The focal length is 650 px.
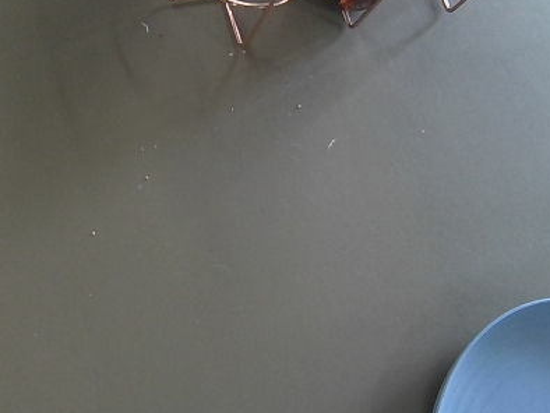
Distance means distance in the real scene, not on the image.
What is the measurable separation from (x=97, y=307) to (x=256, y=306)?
9.9 cm

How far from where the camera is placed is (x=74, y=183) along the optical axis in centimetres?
39.4

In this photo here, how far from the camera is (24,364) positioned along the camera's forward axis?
362 mm

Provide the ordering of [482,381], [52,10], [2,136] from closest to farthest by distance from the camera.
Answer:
[2,136] → [52,10] → [482,381]

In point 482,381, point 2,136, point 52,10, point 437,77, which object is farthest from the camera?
point 437,77

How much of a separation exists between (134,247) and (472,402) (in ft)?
0.796

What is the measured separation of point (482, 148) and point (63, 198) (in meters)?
0.305

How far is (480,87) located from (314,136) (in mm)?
148

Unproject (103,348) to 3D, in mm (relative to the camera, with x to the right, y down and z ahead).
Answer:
(-101, 83, 378)

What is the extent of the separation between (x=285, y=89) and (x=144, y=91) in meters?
0.099

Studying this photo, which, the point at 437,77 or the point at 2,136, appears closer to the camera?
the point at 2,136

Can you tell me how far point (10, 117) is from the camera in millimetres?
390

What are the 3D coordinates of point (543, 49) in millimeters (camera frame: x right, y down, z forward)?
(217, -127, 537)

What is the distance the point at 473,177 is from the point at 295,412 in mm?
216

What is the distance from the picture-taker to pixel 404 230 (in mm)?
459

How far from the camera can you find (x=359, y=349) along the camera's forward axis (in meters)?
0.429

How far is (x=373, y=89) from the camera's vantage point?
1.568 feet

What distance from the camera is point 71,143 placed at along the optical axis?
39.9 cm

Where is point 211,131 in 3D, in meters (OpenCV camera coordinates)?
(-0.042, -0.050, 0.431)

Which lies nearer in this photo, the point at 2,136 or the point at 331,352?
the point at 2,136

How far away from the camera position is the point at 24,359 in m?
0.363

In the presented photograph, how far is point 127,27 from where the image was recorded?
1.403ft

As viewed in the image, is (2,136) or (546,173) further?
(546,173)
